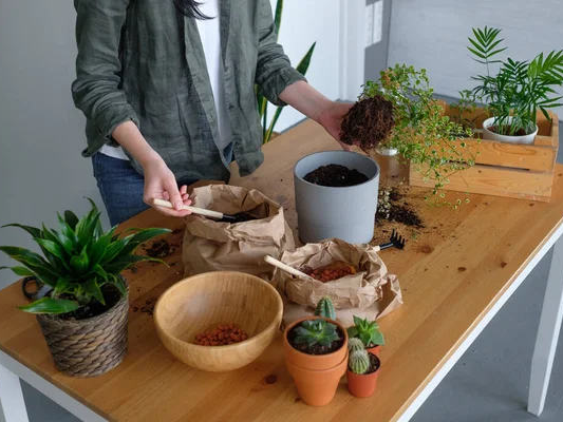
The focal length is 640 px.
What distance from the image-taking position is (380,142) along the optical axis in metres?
1.40

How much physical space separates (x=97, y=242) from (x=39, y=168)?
138 cm

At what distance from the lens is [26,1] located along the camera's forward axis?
1.97 metres

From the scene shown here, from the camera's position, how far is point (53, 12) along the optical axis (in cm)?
204

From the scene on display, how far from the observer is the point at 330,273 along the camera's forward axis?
1.11 metres

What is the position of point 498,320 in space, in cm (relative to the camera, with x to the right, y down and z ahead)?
(76, 38, 223)

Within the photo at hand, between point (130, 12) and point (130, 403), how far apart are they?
0.78m

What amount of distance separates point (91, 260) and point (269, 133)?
63.6 inches

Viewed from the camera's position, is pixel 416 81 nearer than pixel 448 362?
No

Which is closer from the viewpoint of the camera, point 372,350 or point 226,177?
point 372,350

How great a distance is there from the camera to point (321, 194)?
1202 millimetres

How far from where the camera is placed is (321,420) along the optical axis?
916mm

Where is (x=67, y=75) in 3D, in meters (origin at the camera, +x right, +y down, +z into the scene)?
(-0.72, -0.46, 2.14)

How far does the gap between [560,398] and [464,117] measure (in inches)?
38.2

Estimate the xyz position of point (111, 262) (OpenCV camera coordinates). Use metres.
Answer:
(-0.27, 0.08, 1.00)

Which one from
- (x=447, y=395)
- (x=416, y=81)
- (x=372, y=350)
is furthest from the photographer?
(x=447, y=395)

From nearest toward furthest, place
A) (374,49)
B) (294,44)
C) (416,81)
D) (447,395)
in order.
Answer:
(416,81)
(447,395)
(294,44)
(374,49)

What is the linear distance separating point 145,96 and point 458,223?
742 mm

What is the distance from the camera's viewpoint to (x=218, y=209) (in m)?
1.25

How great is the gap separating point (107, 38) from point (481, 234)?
34.0 inches

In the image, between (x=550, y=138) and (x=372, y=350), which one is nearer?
(x=372, y=350)

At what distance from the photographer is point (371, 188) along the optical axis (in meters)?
1.22

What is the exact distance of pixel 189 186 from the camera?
154cm
